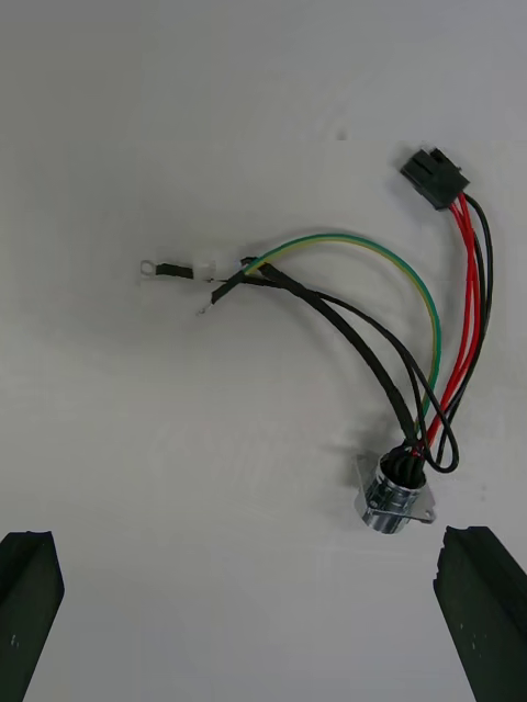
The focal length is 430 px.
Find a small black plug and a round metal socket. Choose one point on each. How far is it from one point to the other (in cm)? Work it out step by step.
Small black plug: at (434, 174), depth: about 18.7 cm
Round metal socket: at (395, 505), depth: about 20.1 cm
Gap across the image: about 15.0 cm
Depth gap = 20.1 - 18.7 = 1.4 cm
Straight-line distance = sqrt(gap across the image^2 + depth gap^2) = sqrt(15.0^2 + 1.4^2) = 15.1 cm
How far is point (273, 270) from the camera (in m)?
0.200
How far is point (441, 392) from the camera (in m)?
0.210
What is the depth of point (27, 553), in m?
0.092
